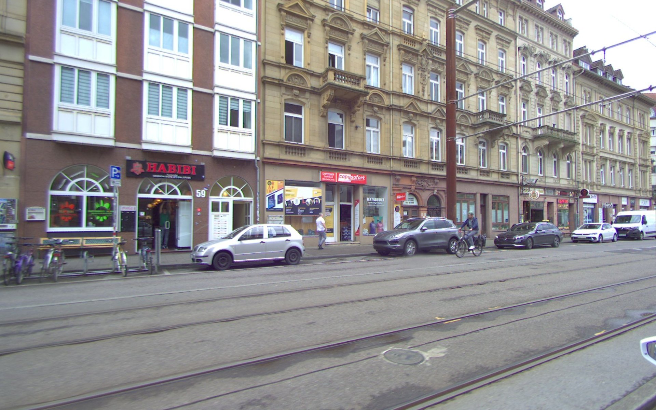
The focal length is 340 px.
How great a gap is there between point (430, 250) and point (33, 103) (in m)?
16.9

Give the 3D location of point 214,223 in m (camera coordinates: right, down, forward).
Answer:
(-5.32, 0.71, 15.41)

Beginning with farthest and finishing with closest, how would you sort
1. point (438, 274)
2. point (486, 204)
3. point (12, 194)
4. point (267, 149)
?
1. point (486, 204)
2. point (267, 149)
3. point (12, 194)
4. point (438, 274)

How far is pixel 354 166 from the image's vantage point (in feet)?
62.8

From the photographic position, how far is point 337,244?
18.0m

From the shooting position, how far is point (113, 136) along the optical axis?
13410 mm

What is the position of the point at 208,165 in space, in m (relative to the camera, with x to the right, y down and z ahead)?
(-5.51, -1.81, 15.24)

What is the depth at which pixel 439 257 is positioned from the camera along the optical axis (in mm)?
12765

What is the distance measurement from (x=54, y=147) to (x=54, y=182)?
4.68 feet

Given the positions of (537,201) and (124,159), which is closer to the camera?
(124,159)

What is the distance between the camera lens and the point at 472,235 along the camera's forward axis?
14.7 meters

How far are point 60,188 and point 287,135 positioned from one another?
31.9 feet

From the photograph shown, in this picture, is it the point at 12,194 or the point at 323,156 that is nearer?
the point at 12,194

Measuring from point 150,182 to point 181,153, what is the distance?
205cm

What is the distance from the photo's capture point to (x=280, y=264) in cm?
1138

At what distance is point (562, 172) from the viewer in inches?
1245

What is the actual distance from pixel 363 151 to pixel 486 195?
1185 cm

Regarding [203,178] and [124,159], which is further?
[203,178]

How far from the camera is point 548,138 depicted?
29.0m

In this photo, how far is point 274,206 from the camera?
1681cm

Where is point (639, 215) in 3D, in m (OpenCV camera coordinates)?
(26.24, 0.63, 28.55)

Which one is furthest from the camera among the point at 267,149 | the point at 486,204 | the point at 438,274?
the point at 486,204

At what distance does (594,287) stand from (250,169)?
533 inches
